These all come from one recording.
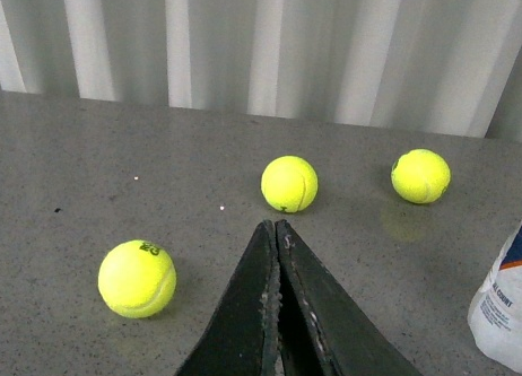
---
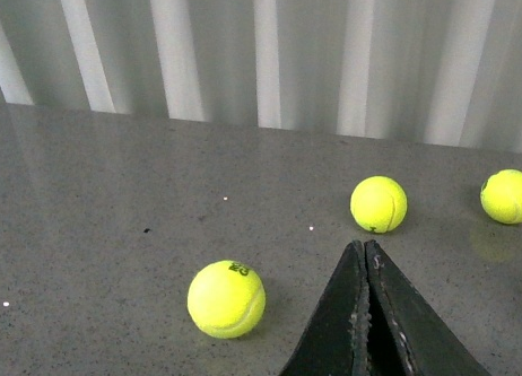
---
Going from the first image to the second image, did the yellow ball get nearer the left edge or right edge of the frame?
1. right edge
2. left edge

1

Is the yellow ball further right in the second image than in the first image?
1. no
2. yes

2

